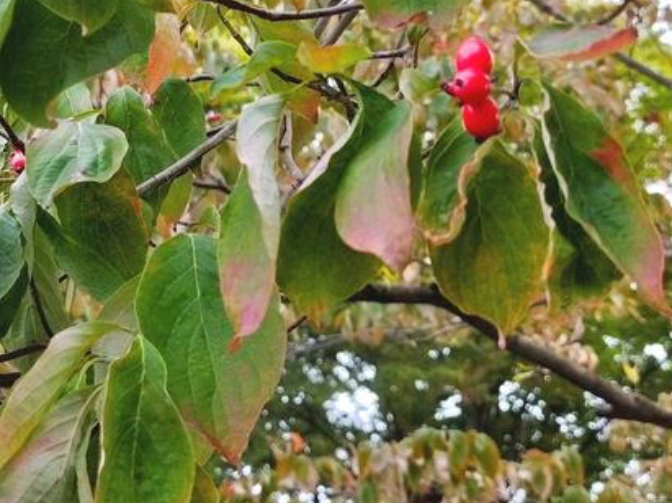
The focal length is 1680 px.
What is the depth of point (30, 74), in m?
0.609
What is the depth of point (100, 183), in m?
0.680
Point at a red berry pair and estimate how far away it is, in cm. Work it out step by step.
Location: (474, 89)
Opposite edges: (468, 40), (481, 141)
Apparent size = sqrt((481 - 468)^2 + (141 - 40)^2) = 102 px
Actual size ≈ 3.2 cm
Distance = focal length * actual size / apparent size = 1680 * 3.2 / 102 = 52.7 cm
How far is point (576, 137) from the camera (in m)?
0.518
